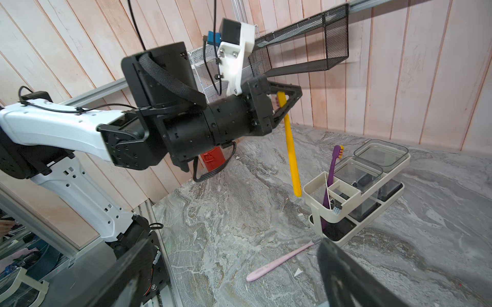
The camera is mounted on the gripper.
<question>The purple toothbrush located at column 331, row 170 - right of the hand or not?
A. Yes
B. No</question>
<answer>A</answer>
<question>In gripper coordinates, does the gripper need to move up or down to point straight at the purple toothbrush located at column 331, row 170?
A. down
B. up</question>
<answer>A</answer>
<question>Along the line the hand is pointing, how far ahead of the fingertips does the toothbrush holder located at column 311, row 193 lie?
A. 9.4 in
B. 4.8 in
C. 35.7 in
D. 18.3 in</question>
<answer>A</answer>
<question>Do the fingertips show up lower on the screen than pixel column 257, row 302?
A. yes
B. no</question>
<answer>B</answer>
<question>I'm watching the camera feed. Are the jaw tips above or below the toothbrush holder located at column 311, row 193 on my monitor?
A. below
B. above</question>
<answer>A</answer>
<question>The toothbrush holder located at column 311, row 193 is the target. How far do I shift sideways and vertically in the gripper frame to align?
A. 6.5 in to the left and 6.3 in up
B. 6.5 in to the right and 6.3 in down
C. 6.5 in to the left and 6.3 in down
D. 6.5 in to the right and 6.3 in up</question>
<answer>B</answer>
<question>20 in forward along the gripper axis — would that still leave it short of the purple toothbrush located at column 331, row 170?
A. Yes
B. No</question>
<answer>B</answer>
